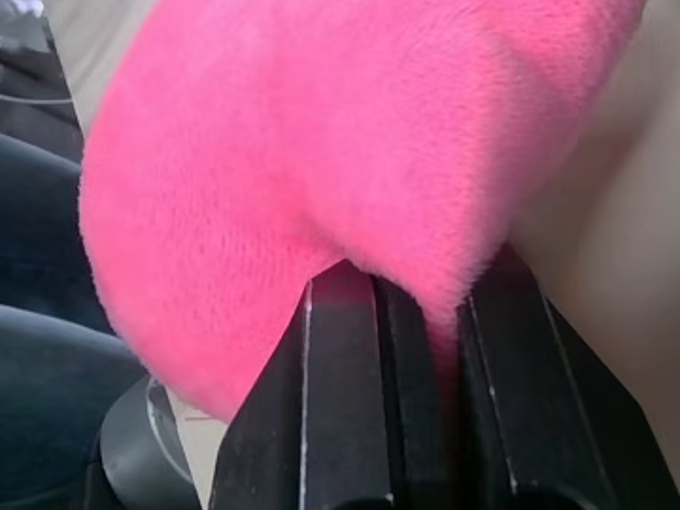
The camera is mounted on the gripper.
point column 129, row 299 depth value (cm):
11.6
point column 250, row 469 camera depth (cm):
6.4
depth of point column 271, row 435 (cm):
6.5
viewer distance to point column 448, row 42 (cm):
7.3
